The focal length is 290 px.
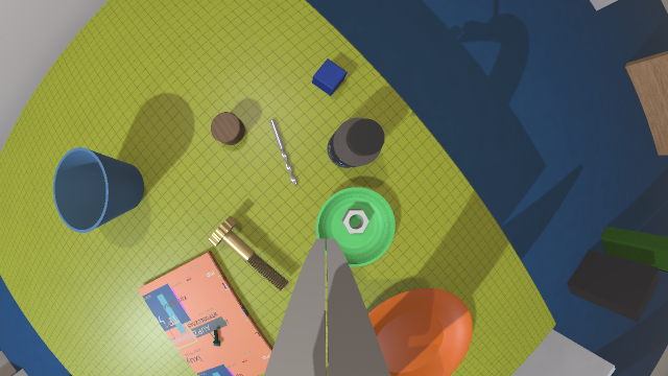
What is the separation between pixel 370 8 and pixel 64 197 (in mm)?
1079

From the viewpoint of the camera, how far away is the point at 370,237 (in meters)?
0.340

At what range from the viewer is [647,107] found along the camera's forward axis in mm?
1142

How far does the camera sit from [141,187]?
301mm

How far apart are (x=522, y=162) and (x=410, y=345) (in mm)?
1020

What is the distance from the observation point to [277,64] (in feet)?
1.061

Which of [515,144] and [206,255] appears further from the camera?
[515,144]

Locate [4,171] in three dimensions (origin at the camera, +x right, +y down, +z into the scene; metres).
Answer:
(-0.565, -0.028, 0.270)

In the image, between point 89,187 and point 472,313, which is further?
point 472,313

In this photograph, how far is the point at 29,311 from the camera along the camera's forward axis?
28.3cm

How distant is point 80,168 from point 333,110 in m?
0.305

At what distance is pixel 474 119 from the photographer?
1.008 meters

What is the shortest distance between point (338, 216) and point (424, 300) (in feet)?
0.512

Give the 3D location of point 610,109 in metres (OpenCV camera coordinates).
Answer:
(1.616, -0.461, 1.127)

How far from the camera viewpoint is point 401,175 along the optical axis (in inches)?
13.63

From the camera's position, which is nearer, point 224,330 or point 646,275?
point 224,330

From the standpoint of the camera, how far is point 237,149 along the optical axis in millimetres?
322

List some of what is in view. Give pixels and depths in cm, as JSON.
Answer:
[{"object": "bottle", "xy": [358, 140], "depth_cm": 23.1}, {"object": "block", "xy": [329, 76], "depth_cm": 30.4}, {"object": "cylinder", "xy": [228, 128], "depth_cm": 29.1}, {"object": "bowl", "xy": [372, 234], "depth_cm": 34.0}, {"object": "bolt", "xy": [246, 253], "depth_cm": 30.2}]
